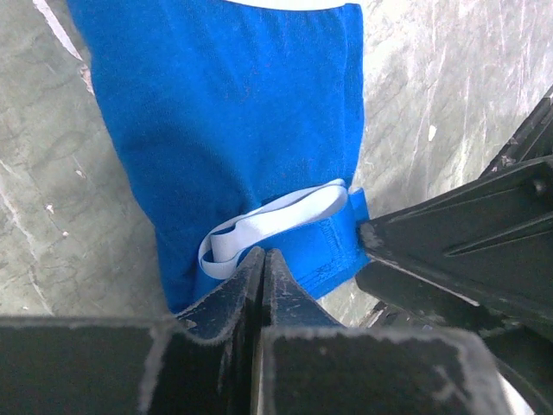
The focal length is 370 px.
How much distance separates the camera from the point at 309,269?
0.156m

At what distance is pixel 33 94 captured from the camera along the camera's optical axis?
106 millimetres

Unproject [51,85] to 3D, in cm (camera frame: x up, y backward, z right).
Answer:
(3.5, -10.8, -6.5)

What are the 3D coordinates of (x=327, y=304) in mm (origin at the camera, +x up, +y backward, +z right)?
(-55, -209, 29)

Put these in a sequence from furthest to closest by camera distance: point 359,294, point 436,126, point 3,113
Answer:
point 436,126, point 359,294, point 3,113

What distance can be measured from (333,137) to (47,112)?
0.341ft

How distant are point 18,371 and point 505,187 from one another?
169mm

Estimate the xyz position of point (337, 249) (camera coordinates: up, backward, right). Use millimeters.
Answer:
(-18, -158, 26)

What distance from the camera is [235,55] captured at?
5.01 inches

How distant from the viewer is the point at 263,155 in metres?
0.143

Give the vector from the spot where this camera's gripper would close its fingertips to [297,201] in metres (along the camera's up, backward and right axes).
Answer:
(0.021, -0.004, 0.013)

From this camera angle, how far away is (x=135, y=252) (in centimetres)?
13.3

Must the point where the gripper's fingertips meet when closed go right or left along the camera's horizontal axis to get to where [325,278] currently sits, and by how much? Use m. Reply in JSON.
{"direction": "right", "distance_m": 0.025}

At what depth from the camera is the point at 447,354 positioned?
0.106 feet

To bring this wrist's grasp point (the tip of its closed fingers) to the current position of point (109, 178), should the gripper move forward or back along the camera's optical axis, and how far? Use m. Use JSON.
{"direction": "back", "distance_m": 0.026}

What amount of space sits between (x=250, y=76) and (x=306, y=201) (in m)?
0.053

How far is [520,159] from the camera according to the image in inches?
13.16

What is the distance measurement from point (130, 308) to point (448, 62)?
0.238 m

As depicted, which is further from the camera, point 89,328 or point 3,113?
point 3,113

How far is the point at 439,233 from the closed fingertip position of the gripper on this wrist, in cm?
7.2

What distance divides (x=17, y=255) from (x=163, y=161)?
51mm

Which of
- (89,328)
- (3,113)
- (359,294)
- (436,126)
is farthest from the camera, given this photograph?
(436,126)

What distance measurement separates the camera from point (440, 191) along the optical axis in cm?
26.7

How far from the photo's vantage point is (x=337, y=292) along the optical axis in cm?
21.2

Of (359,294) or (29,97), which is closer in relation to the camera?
(29,97)

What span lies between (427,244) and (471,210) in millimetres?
24
